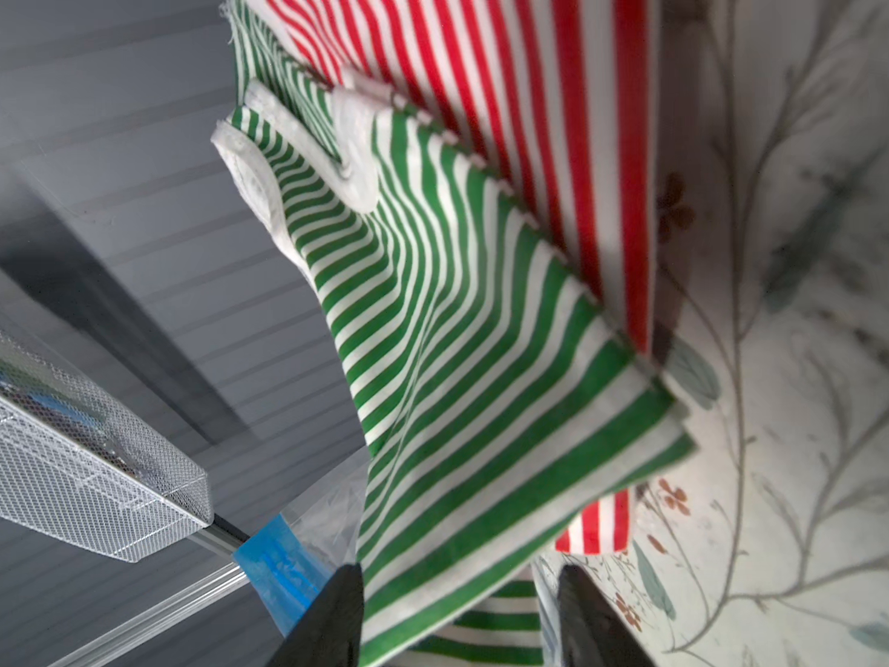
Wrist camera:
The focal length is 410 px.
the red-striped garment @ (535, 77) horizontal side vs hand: Right
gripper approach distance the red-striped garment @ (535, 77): 24 millimeters
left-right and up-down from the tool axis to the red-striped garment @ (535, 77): 12 millimeters right / 97 millimeters up
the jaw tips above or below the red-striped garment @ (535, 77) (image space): Below
